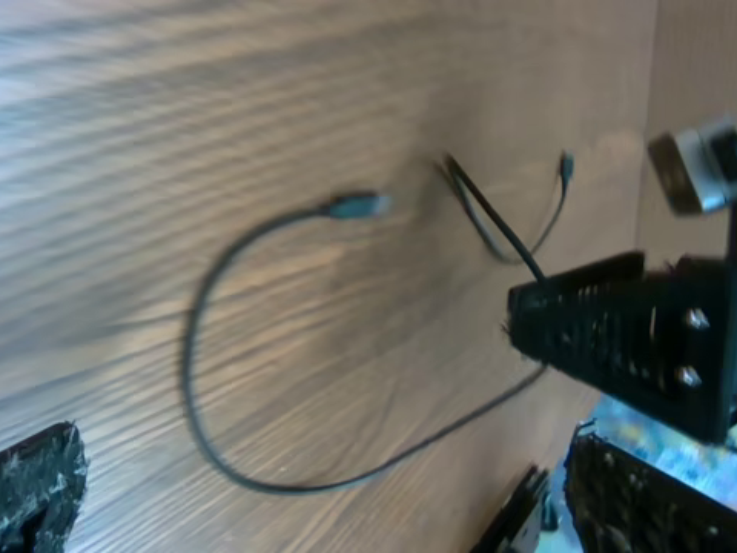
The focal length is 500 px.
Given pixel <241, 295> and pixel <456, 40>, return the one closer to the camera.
Pixel <241, 295>
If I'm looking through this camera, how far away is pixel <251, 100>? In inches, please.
8.6 in
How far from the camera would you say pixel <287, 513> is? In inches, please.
11.1 in
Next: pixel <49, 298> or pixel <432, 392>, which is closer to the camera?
Pixel <49, 298>
